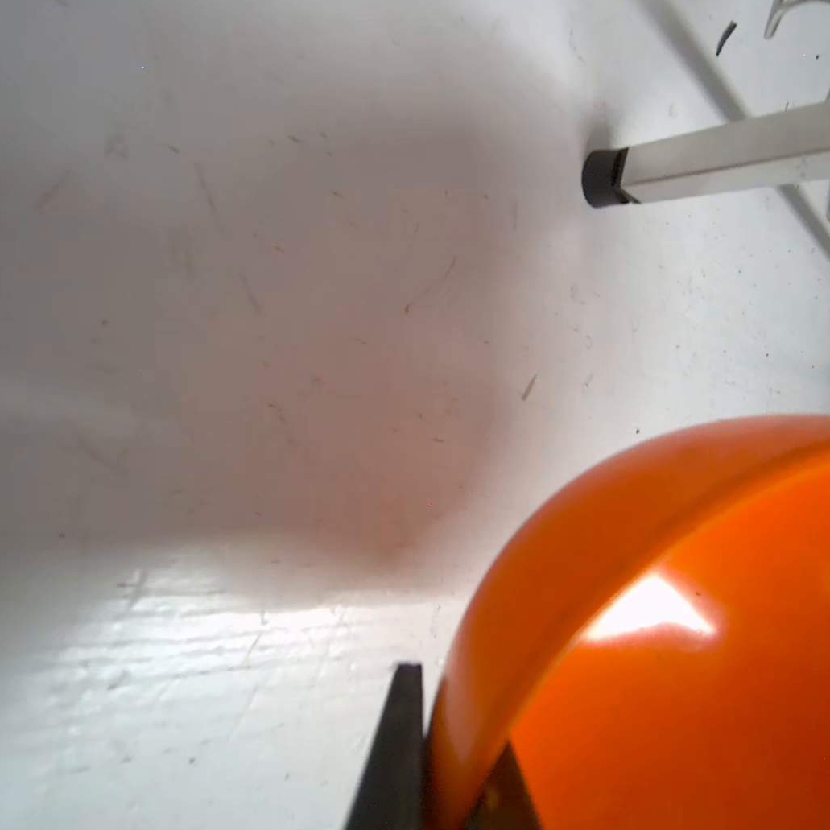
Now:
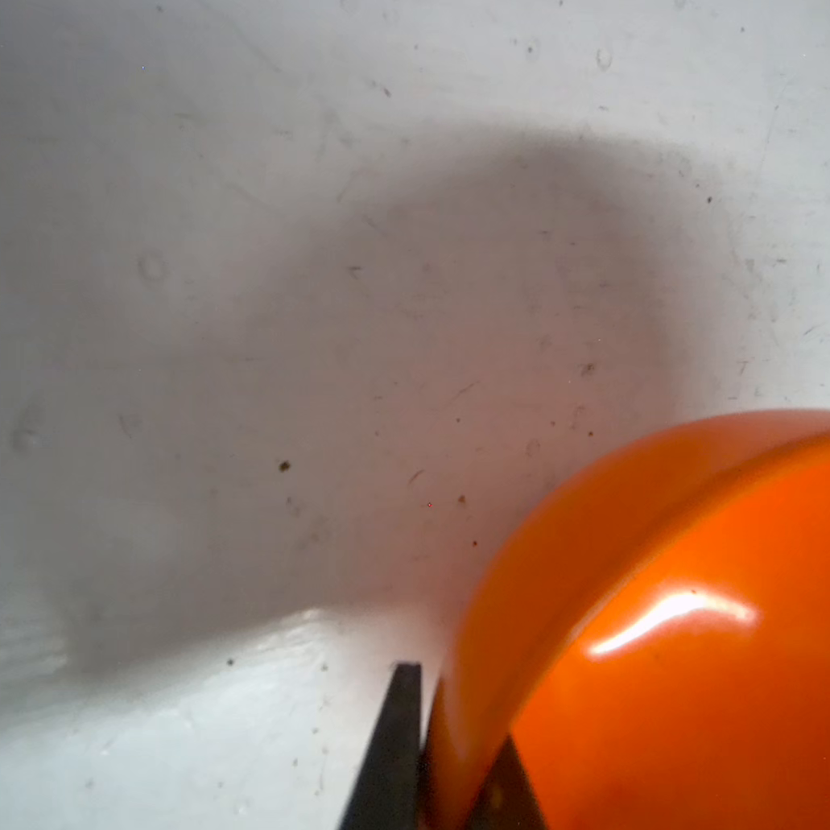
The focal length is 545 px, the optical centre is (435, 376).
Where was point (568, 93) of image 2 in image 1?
[746, 294]
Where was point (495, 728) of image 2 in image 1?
on the gripper
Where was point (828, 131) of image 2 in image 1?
[801, 336]
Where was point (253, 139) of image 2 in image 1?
[674, 283]
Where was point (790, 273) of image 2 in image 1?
[779, 398]
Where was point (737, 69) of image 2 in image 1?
[785, 300]
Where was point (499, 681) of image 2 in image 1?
on the gripper
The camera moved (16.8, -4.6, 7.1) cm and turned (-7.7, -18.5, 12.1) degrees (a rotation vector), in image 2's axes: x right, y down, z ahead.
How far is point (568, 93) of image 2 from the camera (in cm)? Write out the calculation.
Match in image 1: (746, 294)
Lens distortion: small, but non-square pixels can throw off triangulation
Depth by eye ≈ 11.0 cm
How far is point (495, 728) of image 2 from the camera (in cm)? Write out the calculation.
Match in image 1: it moves with the camera, so can't triangulate
Depth by eye ≈ 6.3 cm
